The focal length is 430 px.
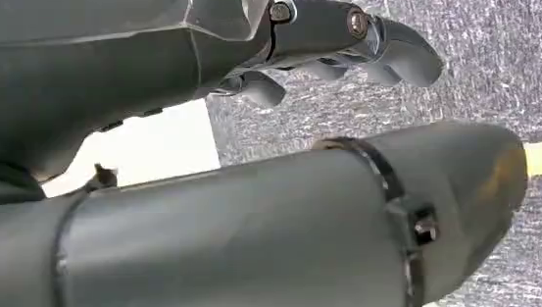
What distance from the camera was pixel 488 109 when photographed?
52.0 centimetres

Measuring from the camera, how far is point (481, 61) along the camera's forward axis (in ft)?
1.701

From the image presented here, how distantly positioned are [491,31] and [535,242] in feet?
0.897

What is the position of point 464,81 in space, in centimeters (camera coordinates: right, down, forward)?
(25.5, -9.5, 54.0)

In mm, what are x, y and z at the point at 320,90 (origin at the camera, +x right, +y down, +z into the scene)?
(86, -107, 734)

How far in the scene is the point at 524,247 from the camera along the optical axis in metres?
0.512

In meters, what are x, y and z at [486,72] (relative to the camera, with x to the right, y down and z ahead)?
(0.273, -0.104, 0.516)

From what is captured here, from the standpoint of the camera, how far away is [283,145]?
0.829 m

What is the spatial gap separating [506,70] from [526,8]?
7.2 cm

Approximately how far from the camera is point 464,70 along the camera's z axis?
538 millimetres

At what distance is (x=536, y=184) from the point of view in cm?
49.0

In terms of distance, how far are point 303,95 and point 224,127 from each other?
25.8 centimetres

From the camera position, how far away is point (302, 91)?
0.767 meters

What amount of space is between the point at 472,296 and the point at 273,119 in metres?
0.475

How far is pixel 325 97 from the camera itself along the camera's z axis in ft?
2.381

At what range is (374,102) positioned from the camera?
2.137 feet
